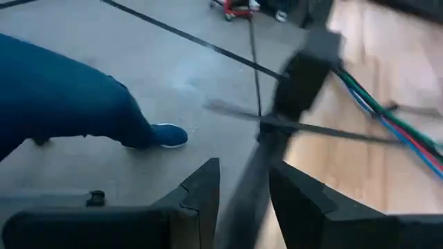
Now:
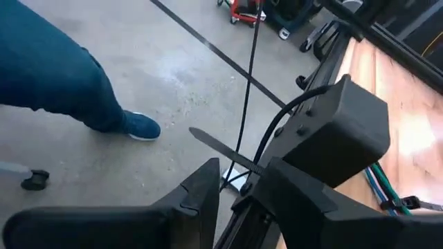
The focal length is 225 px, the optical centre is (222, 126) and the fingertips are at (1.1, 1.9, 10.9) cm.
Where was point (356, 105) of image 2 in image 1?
[317, 42]
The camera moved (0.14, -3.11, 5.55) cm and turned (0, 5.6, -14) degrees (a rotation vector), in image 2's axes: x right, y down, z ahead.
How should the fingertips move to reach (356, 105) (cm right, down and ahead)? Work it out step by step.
Same point in image 1: (317, 42)
Lens distortion: small
Corrected for the turn = (317, 42) rotated by (0, -5.6, 14) degrees = (309, 67)
Parallax in x = 309 - 356 = -47 px
Pixels from centre = 309 - 222 = 87 px
Depth = (focal length × move right - pixels from centre × move ahead) / parallax = (225 × 0.14 - 87 × 5.55) / (-47) = (31.5 - 482.85) / (-47) = -451.35 / (-47) = 9.6 cm
Right of the camera = (x - centre x) × depth / focal length = (356 - 222) × 9.6 / 225 = 5.7 cm
Down from the camera = (y - centre y) × depth / focal length = (105 - 126) × 9.6 / 225 = -0.9 cm
Offset = (right, down, depth) - fingertips = (5.7, -0.9, 9.6) - (1.1, 1.9, 10.9) = (4.6, -2.8, -1.3) cm
Would the fingertips close on that exact spot? no
